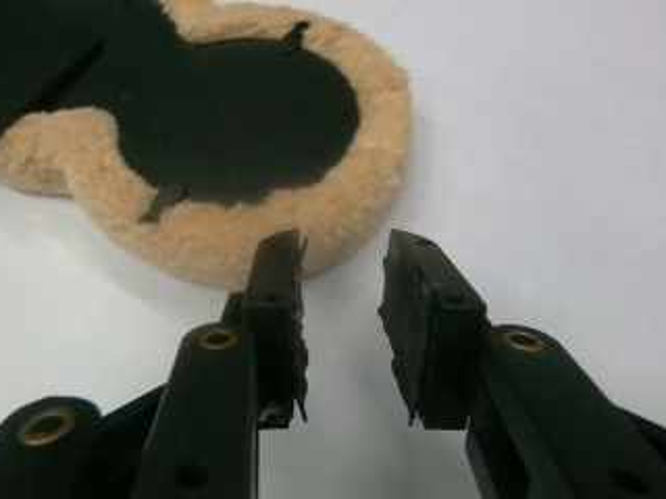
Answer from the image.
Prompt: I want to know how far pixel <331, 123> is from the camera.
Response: About 16.4 cm.

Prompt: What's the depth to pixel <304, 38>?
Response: About 18.7 cm.

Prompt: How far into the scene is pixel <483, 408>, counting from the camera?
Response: About 7.2 cm.

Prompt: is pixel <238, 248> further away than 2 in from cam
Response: Yes.

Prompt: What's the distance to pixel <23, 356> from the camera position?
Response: About 13.9 cm.

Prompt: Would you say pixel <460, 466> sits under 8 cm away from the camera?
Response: No.

